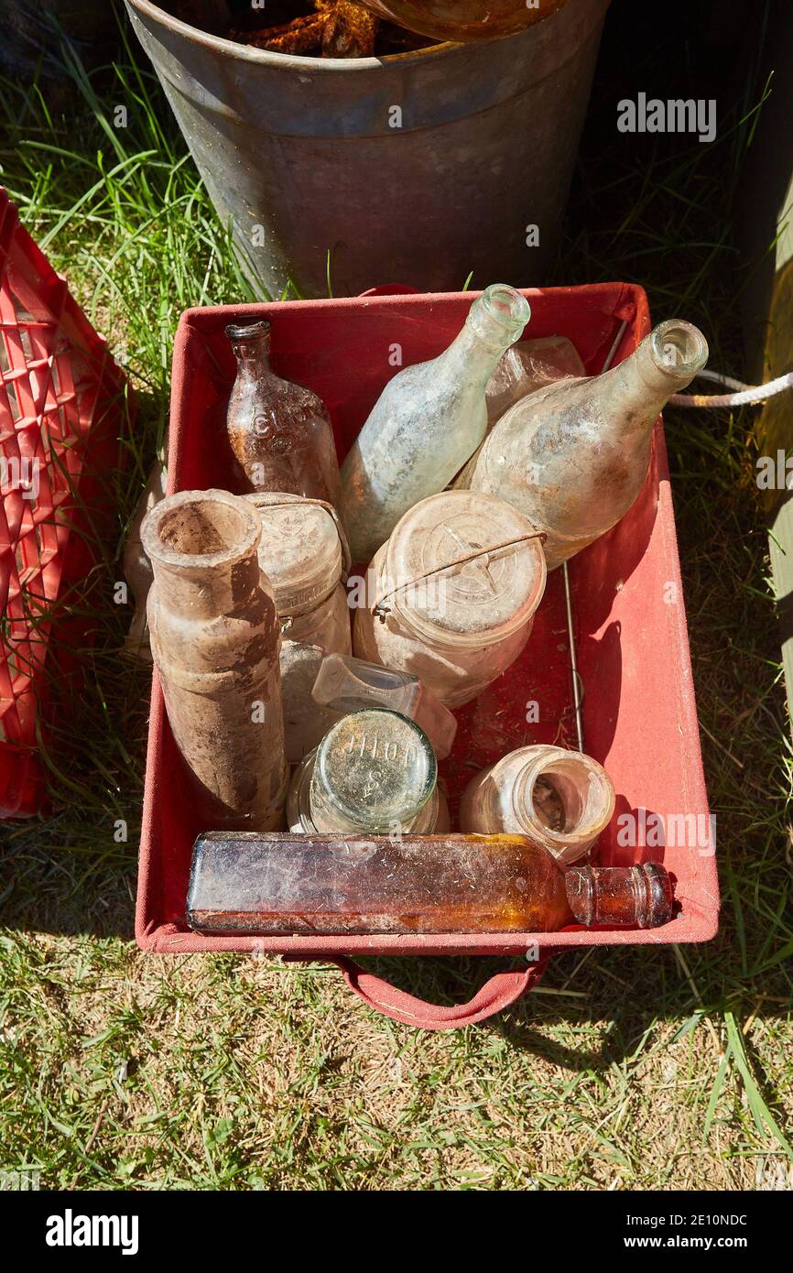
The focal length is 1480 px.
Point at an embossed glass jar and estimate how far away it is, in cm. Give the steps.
Position in the image: (369, 779)
Edge pixels: (289, 792), (437, 769)
Apparent span = √((437 − 289)² + (792 − 769)²) = 150 px
Actual span ≈ 7.4 cm
Depth = focal length × actual span / apparent span = 1480 × 7.4 / 150 = 73.0 cm
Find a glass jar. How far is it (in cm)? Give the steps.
Position in the image: (304, 603)
Edge pixels: (299, 496), (309, 749)
Apparent span = √((309 − 299)² + (749 − 496)²) = 253 px
Actual span ≈ 13.6 cm
Depth = focal length × actual span / apparent span = 1480 × 13.6 / 253 = 79.6 cm
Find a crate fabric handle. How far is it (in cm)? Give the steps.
Position in the image: (433, 1011)
Edge pixels: (354, 993), (532, 988)
Apparent span = √((532 − 354)² + (993 − 988)²) = 178 px
Actual span ≈ 9.6 cm
Depth = focal length × actual span / apparent span = 1480 × 9.6 / 178 = 79.8 cm
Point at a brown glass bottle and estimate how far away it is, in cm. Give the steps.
Position in the image: (408, 886)
Edge pixels: (191, 882), (668, 894)
Apparent span = √((668 − 191)² + (894 − 882)²) = 477 px
Actual span ≈ 22.8 cm
Depth = focal length × actual span / apparent span = 1480 × 22.8 / 477 = 70.7 cm
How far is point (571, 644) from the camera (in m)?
0.95
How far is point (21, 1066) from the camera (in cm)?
95.3
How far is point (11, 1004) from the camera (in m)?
0.97
